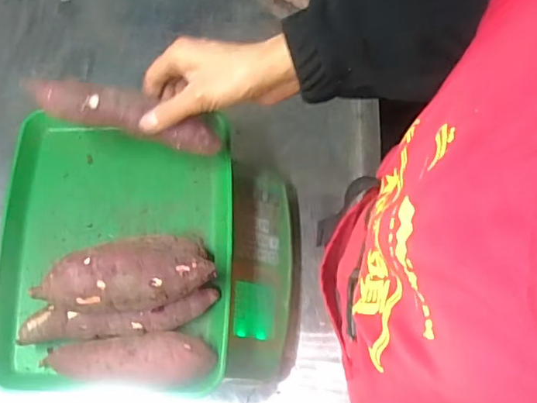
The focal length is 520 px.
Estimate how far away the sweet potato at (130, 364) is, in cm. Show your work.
Endpoints: (45, 359), (216, 359)
Real size ≈ 15.0 cm
Apparent size = 216 − 45 = 171 px
Depth = focal length × real size ÷ apparent size = 520 × 15.0 ÷ 171 = 45.6 cm
